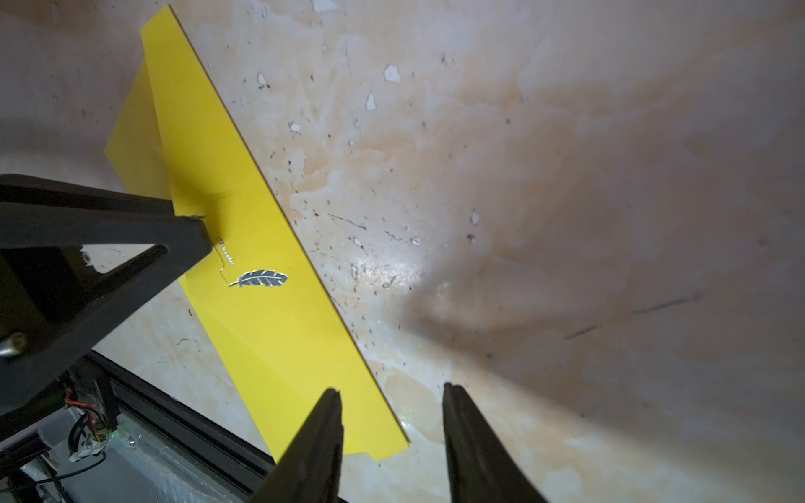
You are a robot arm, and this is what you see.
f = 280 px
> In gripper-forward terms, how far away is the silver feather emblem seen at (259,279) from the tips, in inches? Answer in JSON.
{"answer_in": 2.4}
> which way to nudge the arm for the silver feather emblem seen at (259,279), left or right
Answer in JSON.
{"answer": "left"}
